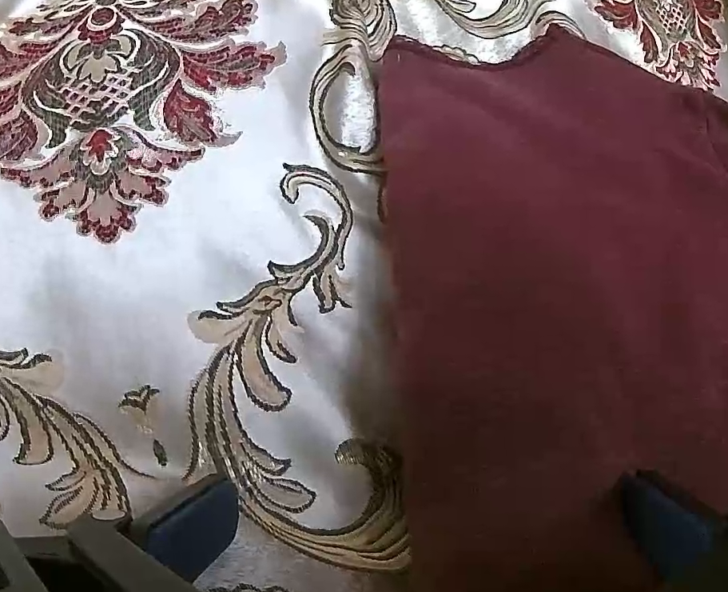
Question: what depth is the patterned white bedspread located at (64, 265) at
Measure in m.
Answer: 0.200 m

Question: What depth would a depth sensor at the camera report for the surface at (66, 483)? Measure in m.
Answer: 0.149 m

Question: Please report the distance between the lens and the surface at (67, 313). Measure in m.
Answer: 0.188 m

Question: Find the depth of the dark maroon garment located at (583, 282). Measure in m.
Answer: 0.187 m

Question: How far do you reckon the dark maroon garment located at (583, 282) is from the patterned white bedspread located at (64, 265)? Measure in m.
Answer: 0.183 m

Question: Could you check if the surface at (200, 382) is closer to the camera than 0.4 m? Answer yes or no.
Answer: yes

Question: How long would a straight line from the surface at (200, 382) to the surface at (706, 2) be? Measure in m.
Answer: 0.450 m

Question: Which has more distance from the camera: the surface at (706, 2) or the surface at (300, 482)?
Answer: the surface at (706, 2)

